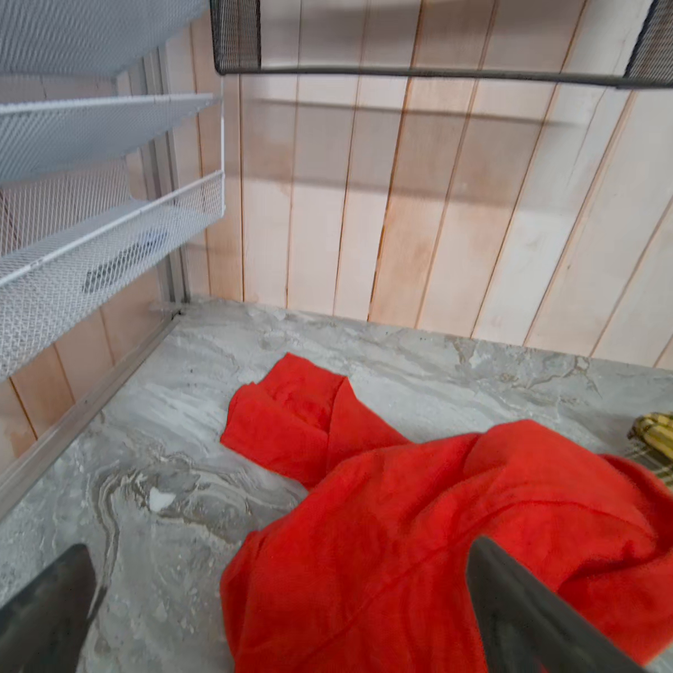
Vertical offset of the red cloth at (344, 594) w.r.t. gripper axis, tool frame.
Answer:
Down by 0.088 m.
Relative to where the hand is now, is the red cloth left or right?
Answer:
Right.
Estimate how much forward motion is left before the fingertips come level with the red cloth.
Answer:
0.047 m.
